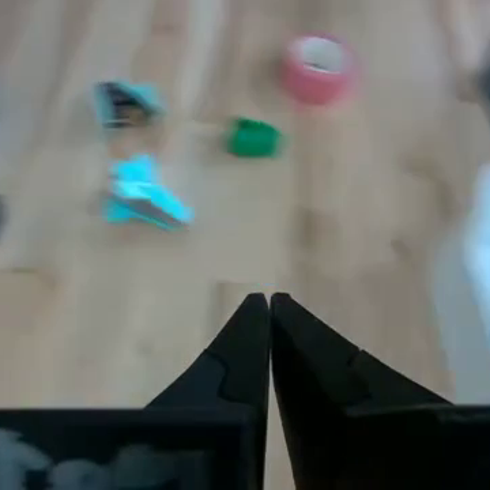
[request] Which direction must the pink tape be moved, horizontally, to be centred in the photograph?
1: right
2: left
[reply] 2: left
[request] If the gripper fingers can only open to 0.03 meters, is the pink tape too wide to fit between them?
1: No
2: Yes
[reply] 2: Yes
